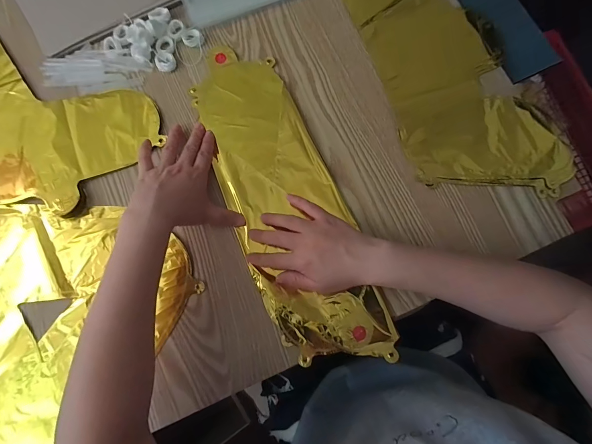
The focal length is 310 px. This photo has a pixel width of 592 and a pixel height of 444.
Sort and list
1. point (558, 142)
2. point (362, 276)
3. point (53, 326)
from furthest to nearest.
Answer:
1. point (558, 142)
2. point (53, 326)
3. point (362, 276)

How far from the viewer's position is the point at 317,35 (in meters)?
0.445

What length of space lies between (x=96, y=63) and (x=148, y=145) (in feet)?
0.524

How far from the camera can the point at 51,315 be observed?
1.213ft

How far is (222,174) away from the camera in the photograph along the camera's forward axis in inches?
15.78

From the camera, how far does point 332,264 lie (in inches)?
13.13

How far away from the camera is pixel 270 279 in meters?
0.369

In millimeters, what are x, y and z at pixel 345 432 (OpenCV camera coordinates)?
(52, 220, 324)

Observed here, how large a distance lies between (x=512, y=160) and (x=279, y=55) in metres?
0.347

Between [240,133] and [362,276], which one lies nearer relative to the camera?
[362,276]

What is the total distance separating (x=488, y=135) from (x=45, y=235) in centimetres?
58.6

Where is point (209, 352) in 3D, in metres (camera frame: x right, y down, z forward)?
(-0.099, 0.150, 0.358)

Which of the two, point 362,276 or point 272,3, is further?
point 272,3

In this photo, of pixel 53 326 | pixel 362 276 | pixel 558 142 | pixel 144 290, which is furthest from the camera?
pixel 558 142

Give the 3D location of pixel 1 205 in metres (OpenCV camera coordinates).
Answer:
(-0.368, -0.021, 0.388)

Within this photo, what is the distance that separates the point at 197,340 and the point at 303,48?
41.2cm

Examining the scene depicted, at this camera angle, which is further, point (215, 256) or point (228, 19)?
point (228, 19)

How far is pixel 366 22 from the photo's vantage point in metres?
0.445

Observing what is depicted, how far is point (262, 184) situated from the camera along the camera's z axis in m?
0.395

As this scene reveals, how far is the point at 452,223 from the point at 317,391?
0.312 meters

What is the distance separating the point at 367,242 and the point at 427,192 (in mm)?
127

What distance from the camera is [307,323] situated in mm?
360

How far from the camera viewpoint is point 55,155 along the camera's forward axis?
40.0 centimetres
